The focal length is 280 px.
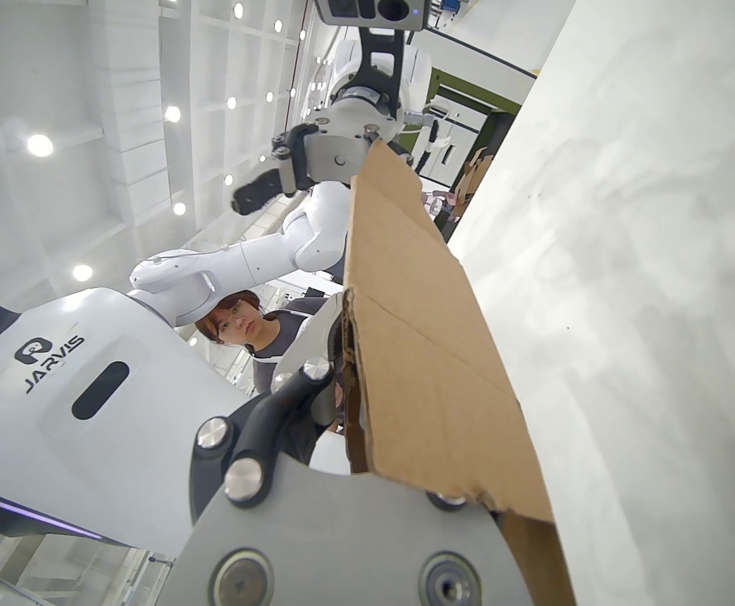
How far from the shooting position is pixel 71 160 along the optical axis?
3.229 m

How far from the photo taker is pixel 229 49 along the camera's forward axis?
174.58 inches

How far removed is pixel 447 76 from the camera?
2.238 ft

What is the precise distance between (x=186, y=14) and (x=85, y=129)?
2171 mm

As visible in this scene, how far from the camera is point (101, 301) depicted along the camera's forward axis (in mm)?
350

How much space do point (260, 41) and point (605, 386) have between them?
7.126 m

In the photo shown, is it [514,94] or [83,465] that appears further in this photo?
[514,94]

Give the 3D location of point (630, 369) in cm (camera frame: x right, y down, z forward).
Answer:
(20.4, 6.2, 19.3)

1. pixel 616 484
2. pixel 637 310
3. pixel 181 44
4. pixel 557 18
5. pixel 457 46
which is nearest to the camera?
pixel 616 484

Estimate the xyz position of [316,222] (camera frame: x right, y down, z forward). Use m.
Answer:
(-0.071, -0.102, 0.424)

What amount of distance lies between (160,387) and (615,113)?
60.8 centimetres

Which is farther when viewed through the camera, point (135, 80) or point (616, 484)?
point (135, 80)

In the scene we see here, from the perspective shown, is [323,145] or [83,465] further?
[83,465]

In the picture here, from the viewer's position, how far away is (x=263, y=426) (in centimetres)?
6.7

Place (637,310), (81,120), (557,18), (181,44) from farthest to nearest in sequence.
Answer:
1. (181,44)
2. (81,120)
3. (557,18)
4. (637,310)

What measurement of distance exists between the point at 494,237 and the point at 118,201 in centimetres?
541.8

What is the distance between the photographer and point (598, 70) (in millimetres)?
302

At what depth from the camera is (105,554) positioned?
11.178ft

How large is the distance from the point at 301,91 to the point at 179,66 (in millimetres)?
3128

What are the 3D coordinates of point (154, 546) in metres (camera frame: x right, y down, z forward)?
(-0.246, 0.306, 0.287)

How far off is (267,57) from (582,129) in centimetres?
706.1

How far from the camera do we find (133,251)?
4255 mm

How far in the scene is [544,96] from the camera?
0.405 metres
